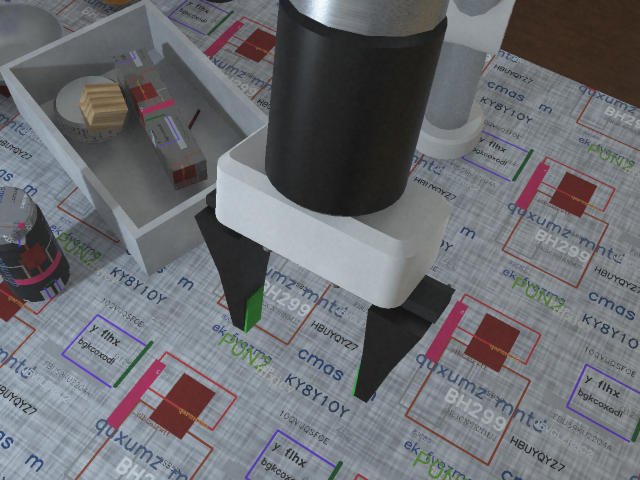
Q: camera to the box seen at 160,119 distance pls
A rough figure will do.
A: 83 cm.
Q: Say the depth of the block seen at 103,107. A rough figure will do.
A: 80 cm.
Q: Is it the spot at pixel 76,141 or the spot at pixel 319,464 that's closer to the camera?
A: The spot at pixel 319,464.
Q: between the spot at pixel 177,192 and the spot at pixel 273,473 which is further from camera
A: The spot at pixel 177,192.
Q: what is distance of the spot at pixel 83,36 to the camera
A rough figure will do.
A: 87 cm.
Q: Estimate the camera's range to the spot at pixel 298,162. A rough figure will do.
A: 26 cm.
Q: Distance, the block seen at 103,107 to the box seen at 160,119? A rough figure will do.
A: 6 cm.
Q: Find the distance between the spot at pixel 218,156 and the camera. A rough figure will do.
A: 87 cm.
